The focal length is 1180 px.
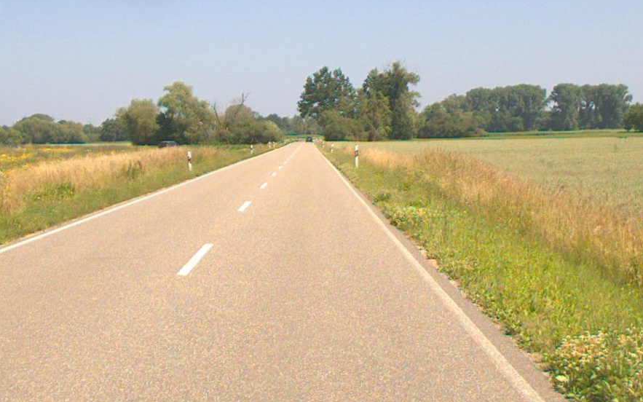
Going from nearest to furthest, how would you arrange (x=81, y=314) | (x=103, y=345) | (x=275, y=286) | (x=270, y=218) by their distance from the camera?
1. (x=103, y=345)
2. (x=81, y=314)
3. (x=275, y=286)
4. (x=270, y=218)

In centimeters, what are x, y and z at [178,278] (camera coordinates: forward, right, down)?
(1315, -159, 81)

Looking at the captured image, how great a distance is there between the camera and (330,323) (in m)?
9.91

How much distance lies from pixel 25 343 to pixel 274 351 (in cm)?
192

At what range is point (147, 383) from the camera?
749 cm

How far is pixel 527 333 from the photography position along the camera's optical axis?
9132 millimetres

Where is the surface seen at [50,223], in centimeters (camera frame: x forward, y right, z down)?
(2145, -492, 38)

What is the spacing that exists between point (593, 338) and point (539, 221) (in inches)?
410

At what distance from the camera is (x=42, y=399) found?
7.07 metres

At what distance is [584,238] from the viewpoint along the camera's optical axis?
50.9ft

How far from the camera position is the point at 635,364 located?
7010mm

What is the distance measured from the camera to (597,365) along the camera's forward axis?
24.1ft

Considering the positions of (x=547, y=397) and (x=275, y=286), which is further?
(x=275, y=286)

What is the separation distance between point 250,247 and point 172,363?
28.6 ft

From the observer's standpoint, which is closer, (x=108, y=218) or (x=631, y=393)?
(x=631, y=393)

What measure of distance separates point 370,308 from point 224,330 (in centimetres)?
168

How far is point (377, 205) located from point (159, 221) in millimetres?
6959

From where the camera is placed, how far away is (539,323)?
381 inches

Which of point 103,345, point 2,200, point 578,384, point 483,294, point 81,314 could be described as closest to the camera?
point 578,384

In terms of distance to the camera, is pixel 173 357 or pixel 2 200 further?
pixel 2 200

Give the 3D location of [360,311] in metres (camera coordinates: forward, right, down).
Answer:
(10.70, 0.36, 0.95)

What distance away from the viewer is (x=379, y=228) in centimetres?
2047

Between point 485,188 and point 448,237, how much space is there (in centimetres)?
918
